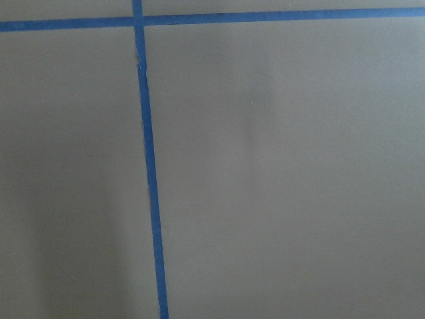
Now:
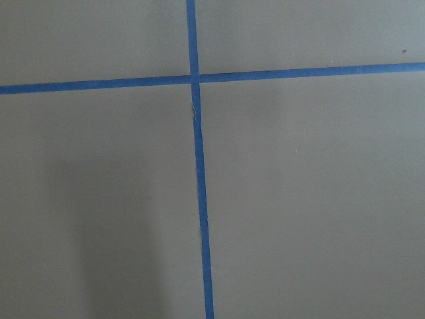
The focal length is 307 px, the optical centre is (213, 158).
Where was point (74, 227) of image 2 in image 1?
[5, 188]
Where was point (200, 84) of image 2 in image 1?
[145, 27]
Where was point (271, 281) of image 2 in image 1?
[225, 242]
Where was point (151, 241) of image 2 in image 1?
[94, 202]
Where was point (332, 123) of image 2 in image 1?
[290, 73]
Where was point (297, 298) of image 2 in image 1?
[253, 258]
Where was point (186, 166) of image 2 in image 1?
[131, 120]
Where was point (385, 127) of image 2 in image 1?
[346, 78]
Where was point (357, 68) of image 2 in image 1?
[317, 13]
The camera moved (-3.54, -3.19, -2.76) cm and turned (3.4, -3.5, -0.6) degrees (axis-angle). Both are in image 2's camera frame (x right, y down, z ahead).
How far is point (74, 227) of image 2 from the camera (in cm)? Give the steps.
In image 1: (5, 188)
Lens distortion: small
Corrected for the turn = (5, 188) rotated by (-3.4, 3.5, 0.6) degrees = (30, 203)
Parallax in x = 30 - 74 = -44 px
Pixels from centre = 30 - 213 = -183 px
Depth = (focal length · move right - pixels from centre · move ahead) / parallax = (307 · (-3.54) - (-183) · (-2.76)) / (-44) = (-1086.78 - 505.08) / (-44) = -1591.86 / (-44) = 36.2 cm
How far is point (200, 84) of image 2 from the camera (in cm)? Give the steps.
In image 1: (145, 27)
Lens distortion: small
Corrected for the turn = (145, 27) rotated by (-3.4, 3.5, 0.6) degrees = (167, 49)
Parallax in y = 49 - 84 = -35 px
Pixels from centre = 49 - 158 = -109 px
Depth = (focal length · move down - pixels from centre · move ahead) / parallax = (307 · (-3.19) - (-109) · (-2.76)) / (-35) = (-979.33 - 300.84) / (-35) = -1280.17 / (-35) = 36.6 cm
